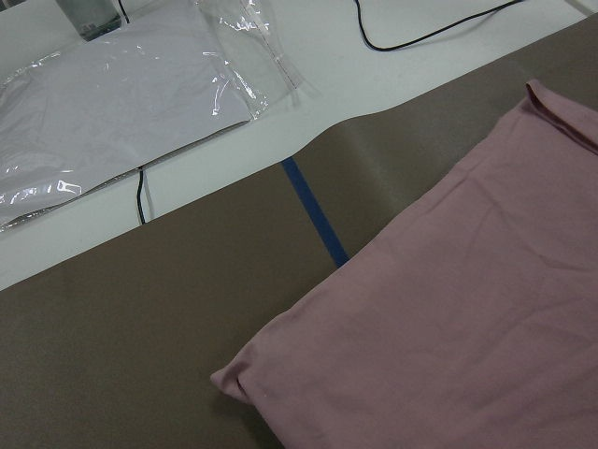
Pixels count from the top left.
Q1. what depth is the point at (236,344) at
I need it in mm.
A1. 280 mm

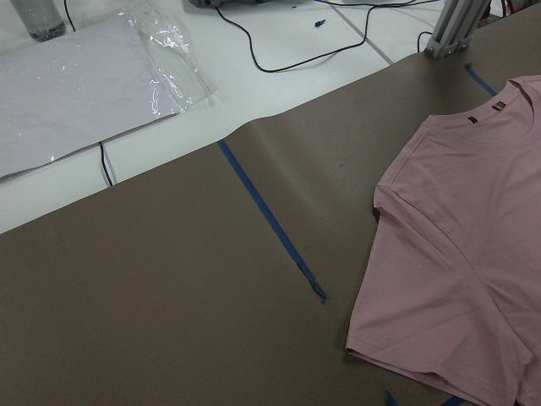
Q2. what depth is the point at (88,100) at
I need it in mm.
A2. 698 mm

